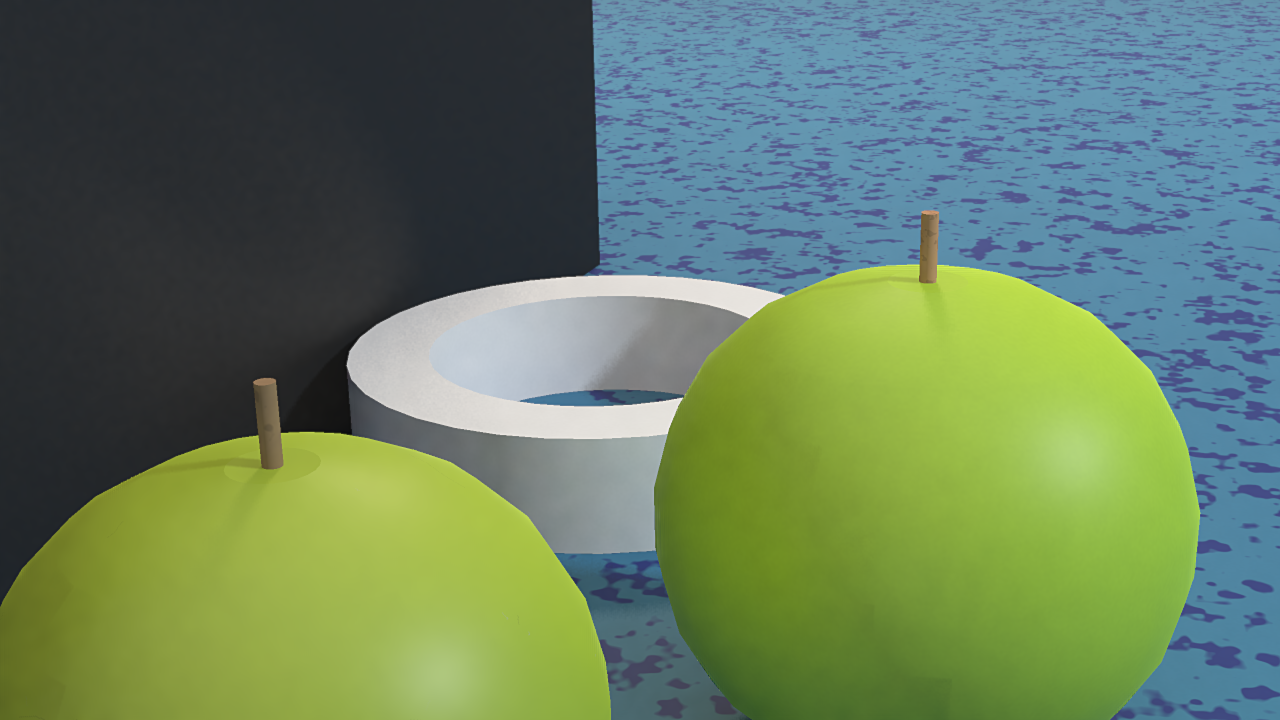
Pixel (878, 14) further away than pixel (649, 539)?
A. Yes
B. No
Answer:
A.
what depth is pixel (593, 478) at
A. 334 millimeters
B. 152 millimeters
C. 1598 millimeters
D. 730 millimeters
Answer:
A.
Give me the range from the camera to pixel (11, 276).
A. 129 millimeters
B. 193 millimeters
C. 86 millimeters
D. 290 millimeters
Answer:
D.
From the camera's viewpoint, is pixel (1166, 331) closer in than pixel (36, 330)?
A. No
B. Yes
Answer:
A.
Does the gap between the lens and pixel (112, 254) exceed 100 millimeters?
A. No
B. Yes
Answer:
B.
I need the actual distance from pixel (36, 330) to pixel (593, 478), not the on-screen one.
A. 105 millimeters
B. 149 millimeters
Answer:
A.
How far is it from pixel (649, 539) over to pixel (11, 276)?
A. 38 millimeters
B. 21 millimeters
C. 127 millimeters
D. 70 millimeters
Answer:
C.
